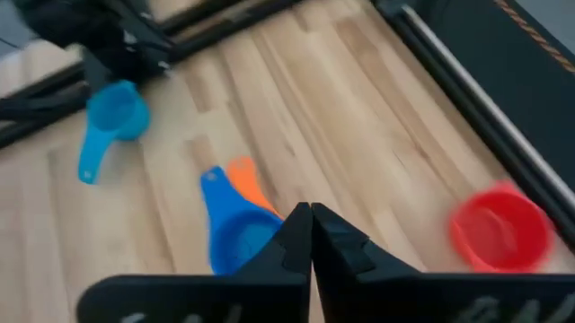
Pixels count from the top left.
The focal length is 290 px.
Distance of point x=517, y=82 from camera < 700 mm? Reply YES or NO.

YES

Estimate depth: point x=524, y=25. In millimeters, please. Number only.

375

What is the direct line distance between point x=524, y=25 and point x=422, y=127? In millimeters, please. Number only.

198

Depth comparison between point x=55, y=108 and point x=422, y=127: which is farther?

point x=55, y=108

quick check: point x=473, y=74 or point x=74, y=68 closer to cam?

point x=473, y=74

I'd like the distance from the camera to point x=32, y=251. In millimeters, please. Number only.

377

